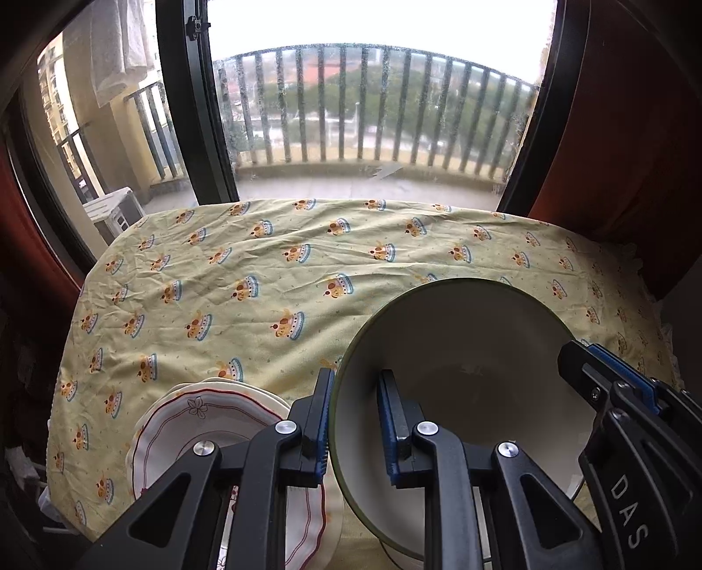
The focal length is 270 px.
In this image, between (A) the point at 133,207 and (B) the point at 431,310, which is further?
(A) the point at 133,207

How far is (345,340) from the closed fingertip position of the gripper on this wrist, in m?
0.158

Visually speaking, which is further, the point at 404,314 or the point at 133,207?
the point at 133,207

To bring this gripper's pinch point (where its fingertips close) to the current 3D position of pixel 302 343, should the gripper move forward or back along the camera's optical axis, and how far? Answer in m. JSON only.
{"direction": "forward", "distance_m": 0.152}

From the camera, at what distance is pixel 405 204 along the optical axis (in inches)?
17.16

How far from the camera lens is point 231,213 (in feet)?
1.343

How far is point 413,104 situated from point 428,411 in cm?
57.6

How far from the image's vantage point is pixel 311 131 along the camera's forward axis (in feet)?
1.640

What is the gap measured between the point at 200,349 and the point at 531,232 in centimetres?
57.3

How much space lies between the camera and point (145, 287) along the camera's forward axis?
12.51 inches

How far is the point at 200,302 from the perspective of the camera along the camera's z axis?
1.014 ft

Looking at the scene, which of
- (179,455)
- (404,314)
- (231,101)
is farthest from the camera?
(231,101)

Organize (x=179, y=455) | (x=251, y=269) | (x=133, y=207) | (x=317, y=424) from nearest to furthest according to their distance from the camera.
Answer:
(x=317, y=424) < (x=179, y=455) < (x=251, y=269) < (x=133, y=207)

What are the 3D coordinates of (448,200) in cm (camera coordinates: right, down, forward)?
(25.0, -28.0, 64.2)

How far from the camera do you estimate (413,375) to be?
0.127m

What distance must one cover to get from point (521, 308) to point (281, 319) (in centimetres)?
24.8

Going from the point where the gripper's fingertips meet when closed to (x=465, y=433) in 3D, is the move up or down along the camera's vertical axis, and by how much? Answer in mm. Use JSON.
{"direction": "down", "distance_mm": 35}

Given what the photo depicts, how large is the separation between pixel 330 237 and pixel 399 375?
295 mm

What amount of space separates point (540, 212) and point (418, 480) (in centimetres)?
63.1

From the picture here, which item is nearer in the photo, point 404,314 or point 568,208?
point 404,314

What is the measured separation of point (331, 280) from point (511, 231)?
0.344m

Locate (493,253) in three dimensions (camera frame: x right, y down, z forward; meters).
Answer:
(0.221, -0.084, 0.381)

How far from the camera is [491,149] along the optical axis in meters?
0.501

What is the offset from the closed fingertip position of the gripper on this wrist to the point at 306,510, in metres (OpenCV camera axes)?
(-0.034, 0.114, 0.024)

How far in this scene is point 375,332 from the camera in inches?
4.40

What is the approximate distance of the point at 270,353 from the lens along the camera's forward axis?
0.274 m

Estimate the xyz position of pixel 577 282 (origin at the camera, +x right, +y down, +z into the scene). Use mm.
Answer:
(400, -44, 359)
